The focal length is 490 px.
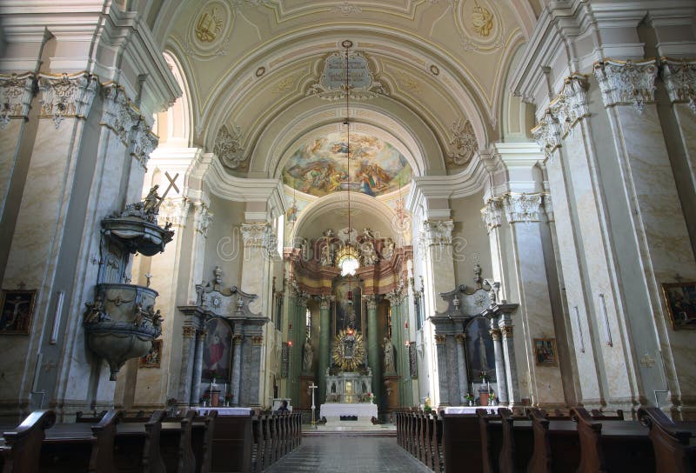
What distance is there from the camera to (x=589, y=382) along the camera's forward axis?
670 cm

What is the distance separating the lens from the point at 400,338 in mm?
22078

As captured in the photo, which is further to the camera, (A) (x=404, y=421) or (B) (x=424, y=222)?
(B) (x=424, y=222)

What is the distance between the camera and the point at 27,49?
7.19 m

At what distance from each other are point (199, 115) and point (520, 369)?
9.91m

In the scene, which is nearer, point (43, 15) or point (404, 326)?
point (43, 15)

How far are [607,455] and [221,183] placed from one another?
12231 mm

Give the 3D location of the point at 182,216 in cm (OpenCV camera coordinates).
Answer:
(-394, -49, 1173)

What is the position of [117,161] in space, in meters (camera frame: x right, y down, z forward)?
(-3.43, -1.12, 7.33)

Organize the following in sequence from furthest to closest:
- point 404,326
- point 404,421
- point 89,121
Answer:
point 404,326 → point 404,421 → point 89,121

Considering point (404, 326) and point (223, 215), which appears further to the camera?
point (404, 326)

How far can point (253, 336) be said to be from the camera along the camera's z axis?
1325 centimetres

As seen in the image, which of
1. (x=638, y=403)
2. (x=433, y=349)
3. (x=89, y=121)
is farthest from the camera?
(x=433, y=349)

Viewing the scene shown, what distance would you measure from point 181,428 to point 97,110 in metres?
5.02

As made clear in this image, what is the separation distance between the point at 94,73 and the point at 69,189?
1.79 metres

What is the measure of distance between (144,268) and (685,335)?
997 cm

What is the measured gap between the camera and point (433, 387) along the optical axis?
13.4 m

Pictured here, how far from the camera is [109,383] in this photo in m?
6.99

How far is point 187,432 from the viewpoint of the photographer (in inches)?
169

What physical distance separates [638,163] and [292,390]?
57.9 feet

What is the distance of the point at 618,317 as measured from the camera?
6.04m

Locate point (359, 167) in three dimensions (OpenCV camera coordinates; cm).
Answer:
(53, -311, 2220)

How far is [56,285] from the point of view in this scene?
20.3 ft
